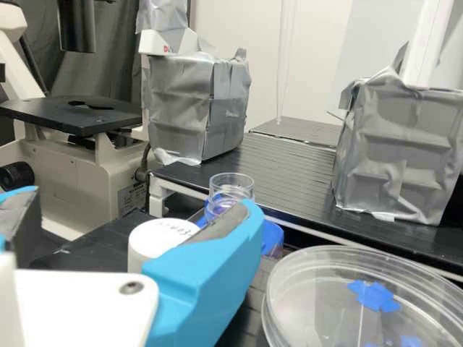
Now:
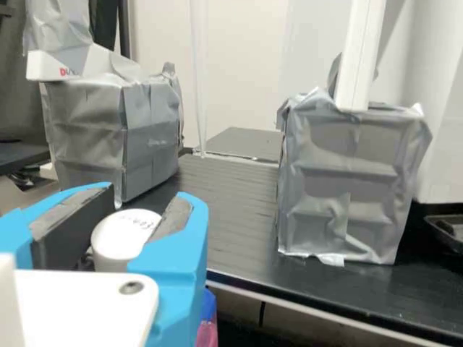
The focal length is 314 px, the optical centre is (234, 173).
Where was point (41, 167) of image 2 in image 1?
[133, 129]
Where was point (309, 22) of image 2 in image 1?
[372, 17]
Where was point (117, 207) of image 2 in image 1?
[197, 163]
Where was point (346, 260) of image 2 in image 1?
[396, 218]
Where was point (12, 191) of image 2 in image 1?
[108, 147]
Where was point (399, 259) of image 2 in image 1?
[444, 222]
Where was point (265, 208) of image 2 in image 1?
[320, 177]
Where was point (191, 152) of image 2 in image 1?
[249, 132]
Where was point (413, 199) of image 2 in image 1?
[461, 174]
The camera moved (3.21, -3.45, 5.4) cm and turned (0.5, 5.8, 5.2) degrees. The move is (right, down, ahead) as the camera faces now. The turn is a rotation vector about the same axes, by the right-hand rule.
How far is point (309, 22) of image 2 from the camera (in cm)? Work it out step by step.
Match in image 1: (372, 17)
Lens distortion: small
With the camera's turn undone = (372, 17) rotated by (-0.5, -5.8, -5.2) degrees = (321, 16)
Shift in x = 321 − 309 = 12 px
Pixels from centre = 321 − 234 = 87 px
Depth = (focal length × move right − pixels from centre × move ahead) ÷ shift = (314 × 3.21 − 87 × 5.4) ÷ 12 = (1007.94 − 469.8) ÷ 12 = 538.14 ÷ 12 = 44.8 cm
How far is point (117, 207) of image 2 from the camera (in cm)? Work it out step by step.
Match in image 1: (197, 163)
Lens distortion: small
With the camera's turn undone = (197, 163) rotated by (-0.5, -5.8, -5.2) degrees = (164, 171)
Shift in x = 164 − 117 = 47 px
Pixels from centre = 164 − 234 = -70 px
Depth = (focal length × move right − pixels from centre × move ahead) ÷ shift = (314 × 3.21 − (-70) × 5.4) ÷ 47 = (1007.94 − (-378)) ÷ 47 = 1385.94 ÷ 47 = 29.5 cm
